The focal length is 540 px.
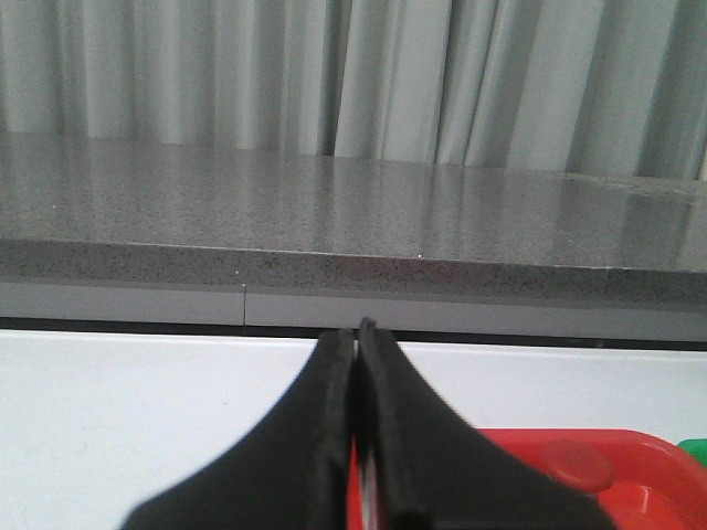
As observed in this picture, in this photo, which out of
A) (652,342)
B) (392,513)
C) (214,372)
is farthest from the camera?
(652,342)

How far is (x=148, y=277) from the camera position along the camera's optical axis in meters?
0.545

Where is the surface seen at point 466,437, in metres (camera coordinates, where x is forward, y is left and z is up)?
(0.073, -0.015, -0.027)

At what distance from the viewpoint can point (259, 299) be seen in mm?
567

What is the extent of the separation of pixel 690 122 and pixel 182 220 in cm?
109.4

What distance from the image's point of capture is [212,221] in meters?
0.626

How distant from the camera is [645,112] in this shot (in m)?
1.105

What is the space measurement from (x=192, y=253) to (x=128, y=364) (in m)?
0.118

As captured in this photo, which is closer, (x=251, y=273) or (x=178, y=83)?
(x=251, y=273)

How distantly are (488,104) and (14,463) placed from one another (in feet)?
3.143

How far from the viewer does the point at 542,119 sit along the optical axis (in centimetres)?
109.3

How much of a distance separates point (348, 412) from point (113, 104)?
112.1 cm

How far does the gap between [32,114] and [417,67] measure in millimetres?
749

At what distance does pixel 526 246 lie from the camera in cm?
61.8

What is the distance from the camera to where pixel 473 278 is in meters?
0.566

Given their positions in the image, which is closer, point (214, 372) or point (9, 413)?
point (9, 413)

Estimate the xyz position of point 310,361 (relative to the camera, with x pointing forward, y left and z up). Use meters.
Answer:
(0.104, 0.008, -0.023)

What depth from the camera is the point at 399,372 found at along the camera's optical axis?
3.73 inches

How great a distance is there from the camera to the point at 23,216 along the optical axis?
58.6 cm

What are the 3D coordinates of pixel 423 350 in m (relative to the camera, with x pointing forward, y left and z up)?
(0.574, -0.073, -0.117)

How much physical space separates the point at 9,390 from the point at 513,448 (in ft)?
1.337

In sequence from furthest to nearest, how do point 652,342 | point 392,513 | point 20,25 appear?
1. point 20,25
2. point 652,342
3. point 392,513

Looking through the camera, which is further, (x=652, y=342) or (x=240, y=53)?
(x=240, y=53)
